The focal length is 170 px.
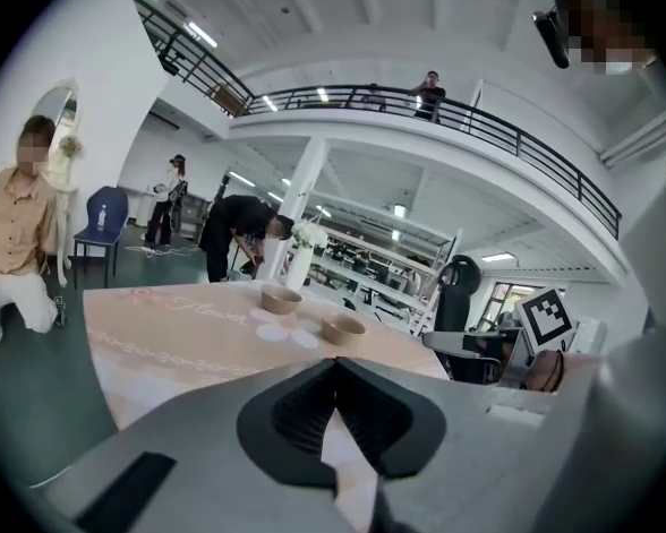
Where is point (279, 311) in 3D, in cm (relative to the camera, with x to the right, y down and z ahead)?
(-13.7, 11.5, 41.6)

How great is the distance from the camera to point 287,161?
12.766 feet

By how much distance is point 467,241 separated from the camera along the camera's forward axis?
3.76m

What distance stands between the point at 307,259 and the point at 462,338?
1.896 ft

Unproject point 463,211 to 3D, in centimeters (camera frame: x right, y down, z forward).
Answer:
(246.4, -106.3, 268.6)

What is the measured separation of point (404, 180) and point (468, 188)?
3.605 ft

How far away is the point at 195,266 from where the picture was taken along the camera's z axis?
2375 mm

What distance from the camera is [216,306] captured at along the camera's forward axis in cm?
34.0

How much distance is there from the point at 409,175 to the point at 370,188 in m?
1.25

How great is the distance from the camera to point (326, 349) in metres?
0.35

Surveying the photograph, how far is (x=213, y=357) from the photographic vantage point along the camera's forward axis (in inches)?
8.04

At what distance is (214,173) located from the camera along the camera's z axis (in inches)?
158.18

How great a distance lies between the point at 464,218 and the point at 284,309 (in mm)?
3919

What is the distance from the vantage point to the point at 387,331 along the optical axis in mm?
603

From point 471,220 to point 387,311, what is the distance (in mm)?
2537

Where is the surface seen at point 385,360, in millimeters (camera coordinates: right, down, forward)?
(130, 233, 381)

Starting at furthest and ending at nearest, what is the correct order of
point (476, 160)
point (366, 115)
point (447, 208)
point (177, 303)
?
point (447, 208) > point (366, 115) > point (476, 160) > point (177, 303)

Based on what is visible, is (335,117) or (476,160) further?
(335,117)

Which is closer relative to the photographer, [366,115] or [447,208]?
[366,115]

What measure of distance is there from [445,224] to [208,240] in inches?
178.22

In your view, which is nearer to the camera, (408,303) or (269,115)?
(408,303)

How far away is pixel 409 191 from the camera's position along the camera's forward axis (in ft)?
10.10

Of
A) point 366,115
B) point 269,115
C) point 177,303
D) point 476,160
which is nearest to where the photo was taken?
point 177,303
